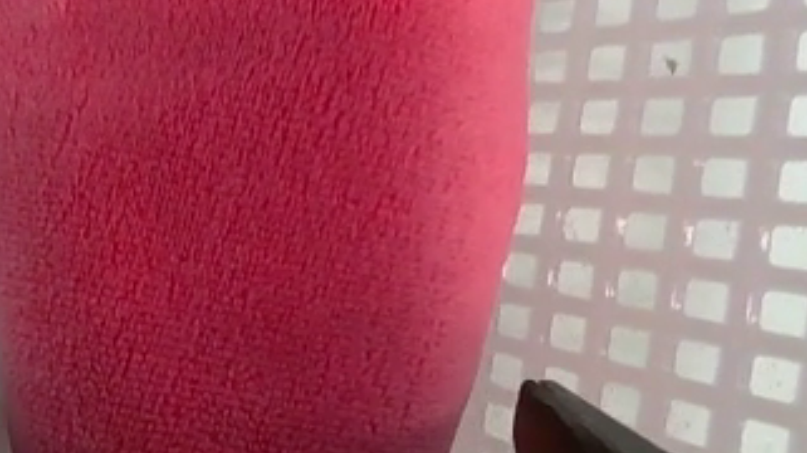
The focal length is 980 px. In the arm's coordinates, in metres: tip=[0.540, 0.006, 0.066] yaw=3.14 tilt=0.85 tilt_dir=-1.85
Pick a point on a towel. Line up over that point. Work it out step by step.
Towel: at (242, 31)
Spot straight below the gripper: (251, 396)
Error right in the image ≈ -0.008 m
Error up in the image ≈ 0.050 m
Image right, in the arm's axes = (cos(yaw), sin(yaw)) = (cos(3.14), sin(3.14)) = (-1.000, 0.002)
Image up, in the arm's axes = (-sin(yaw), cos(yaw)) = (-0.002, -1.000)
Move = error right × image right + error up × image up = -0.008 × (-1.000, 0.002) + 0.050 × (-0.002, -1.000) = (0.008, -0.050) m
Goal = tip + move = (0.540, 0.006) + (0.008, -0.050) = (0.548, -0.044) m
Distance to move = √(0.008² + (-0.050)²) = 0.051 m
Already lined up (within 0.02 m)? 0.051 ≥ 0.02, so no
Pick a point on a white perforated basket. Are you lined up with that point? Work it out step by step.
White perforated basket: at (805, 227)
Spot straight below the gripper: (251, 396)
Error right in the image ≈ 0.081 m
Error up in the image ≈ 0.026 m
Image right, in the arm's axes = (cos(yaw), sin(yaw)) = (cos(3.14), sin(3.14)) = (-1.000, 0.002)
Image up, in the arm's axes = (-sin(yaw), cos(yaw)) = (-0.002, -1.000)
Move = error right × image right + error up × image up = 0.081 × (-1.000, 0.002) + 0.026 × (-0.002, -1.000) = (-0.081, -0.026) m
Goal = tip + move = (0.540, 0.006) + (-0.081, -0.026) = (0.459, -0.020) m
Distance to move = √((-0.081)² + (-0.026)²) = 0.085 m
Lined up (within 0.02 m)? 0.085 ≥ 0.02, so no
